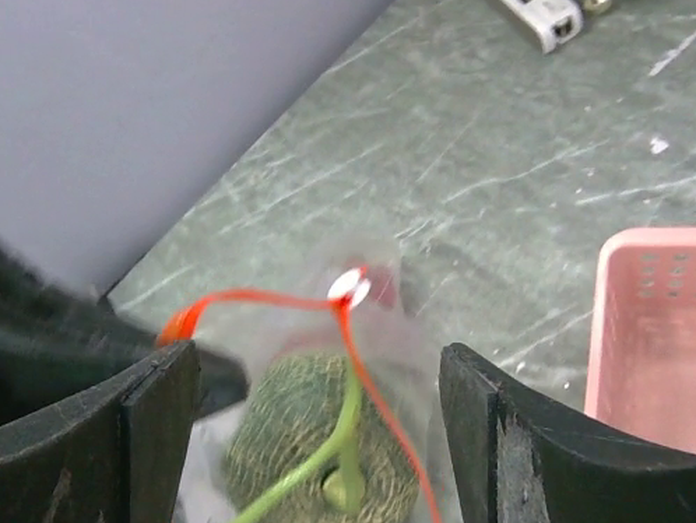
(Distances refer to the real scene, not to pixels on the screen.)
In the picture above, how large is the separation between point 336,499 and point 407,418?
137 mm

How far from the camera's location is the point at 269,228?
533mm

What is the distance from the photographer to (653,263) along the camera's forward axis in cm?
30.7

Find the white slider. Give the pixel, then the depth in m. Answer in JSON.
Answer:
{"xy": [347, 287], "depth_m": 0.235}

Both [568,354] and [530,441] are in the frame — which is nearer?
[530,441]

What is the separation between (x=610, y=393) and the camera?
312 millimetres

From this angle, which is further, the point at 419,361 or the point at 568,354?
the point at 419,361

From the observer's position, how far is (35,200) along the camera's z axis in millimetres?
531

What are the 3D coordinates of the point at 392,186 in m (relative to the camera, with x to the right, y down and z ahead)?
(0.039, -0.066, 0.489)

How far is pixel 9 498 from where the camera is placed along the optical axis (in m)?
0.060

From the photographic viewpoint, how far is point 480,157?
463 millimetres

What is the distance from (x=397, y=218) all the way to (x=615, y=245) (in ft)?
0.667

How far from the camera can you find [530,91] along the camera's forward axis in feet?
1.539

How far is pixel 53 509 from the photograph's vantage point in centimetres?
7.0

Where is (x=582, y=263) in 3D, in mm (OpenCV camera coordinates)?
(165, 2, 389)

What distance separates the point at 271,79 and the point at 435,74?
18.4cm

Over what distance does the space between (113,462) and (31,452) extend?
20 millimetres

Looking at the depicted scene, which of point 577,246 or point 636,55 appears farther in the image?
point 636,55
